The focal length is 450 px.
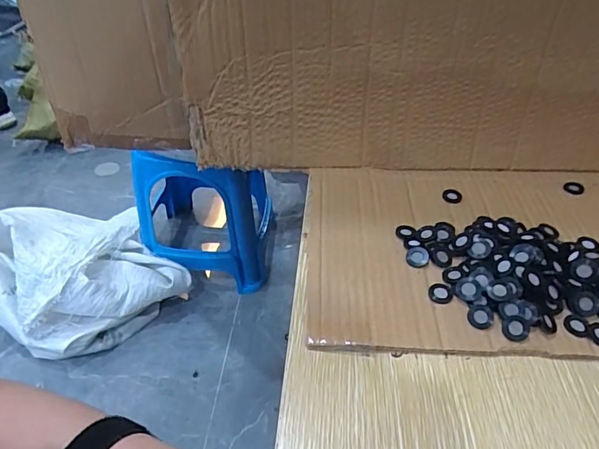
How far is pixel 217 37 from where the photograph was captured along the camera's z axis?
1.403 ft

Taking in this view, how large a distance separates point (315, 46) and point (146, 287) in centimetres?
89.3

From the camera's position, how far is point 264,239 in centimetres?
131.0

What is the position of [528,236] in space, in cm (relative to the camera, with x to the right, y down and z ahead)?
(20.4, 1.1, 39.4)

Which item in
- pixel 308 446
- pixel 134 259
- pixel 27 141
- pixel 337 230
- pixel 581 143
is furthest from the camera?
pixel 27 141

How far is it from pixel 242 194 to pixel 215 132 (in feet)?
2.296

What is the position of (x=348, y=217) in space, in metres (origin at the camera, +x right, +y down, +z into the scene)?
(0.047, -0.007, 0.434)

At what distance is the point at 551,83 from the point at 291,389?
1.259 feet

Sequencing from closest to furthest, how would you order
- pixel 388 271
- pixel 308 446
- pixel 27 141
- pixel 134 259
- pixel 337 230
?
pixel 308 446
pixel 388 271
pixel 337 230
pixel 134 259
pixel 27 141

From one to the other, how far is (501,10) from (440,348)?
1.014 feet

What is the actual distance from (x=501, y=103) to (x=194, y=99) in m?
0.315

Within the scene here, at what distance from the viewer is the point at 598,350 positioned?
0.323 meters

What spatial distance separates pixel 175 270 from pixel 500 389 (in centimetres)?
99.5

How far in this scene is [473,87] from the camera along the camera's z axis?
1.457ft

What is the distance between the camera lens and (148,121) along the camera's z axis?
49.2 cm

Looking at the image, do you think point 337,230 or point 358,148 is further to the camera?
point 358,148

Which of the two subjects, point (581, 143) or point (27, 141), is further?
point (27, 141)

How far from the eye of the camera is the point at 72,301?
1087mm

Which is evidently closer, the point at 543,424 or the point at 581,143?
the point at 543,424

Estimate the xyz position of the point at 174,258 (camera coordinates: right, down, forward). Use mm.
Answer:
(-342, 93, 1234)

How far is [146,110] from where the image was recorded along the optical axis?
1.589 ft

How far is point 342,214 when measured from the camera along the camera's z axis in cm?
43.8

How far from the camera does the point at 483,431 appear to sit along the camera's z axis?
0.283m
